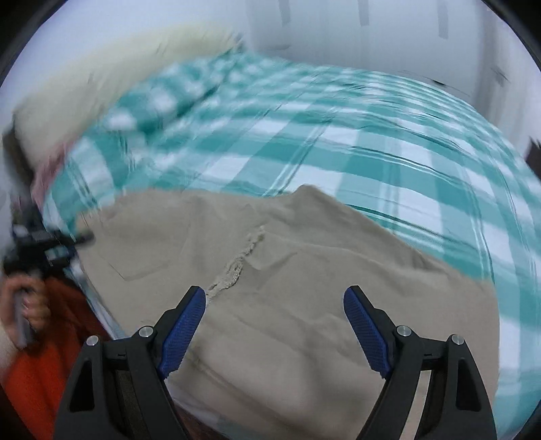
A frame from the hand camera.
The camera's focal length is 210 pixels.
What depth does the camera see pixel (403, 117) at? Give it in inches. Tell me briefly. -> Its depth is about 17.5 in.
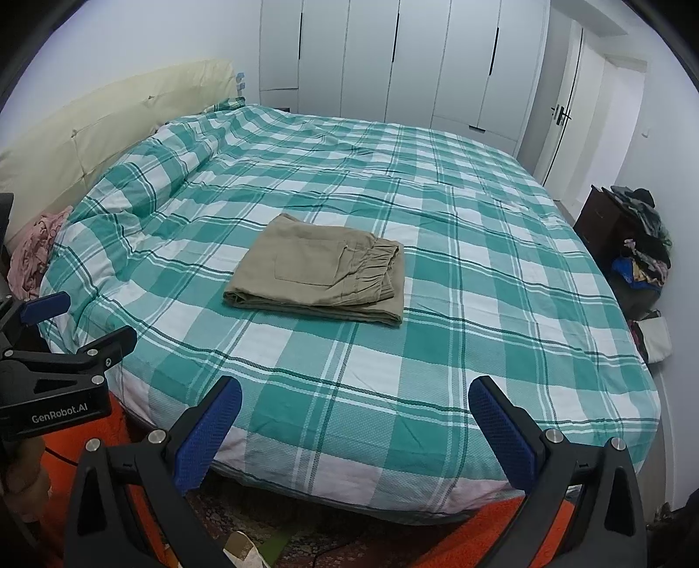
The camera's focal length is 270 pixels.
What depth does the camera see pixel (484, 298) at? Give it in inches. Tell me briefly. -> Its depth is about 18.9 in.
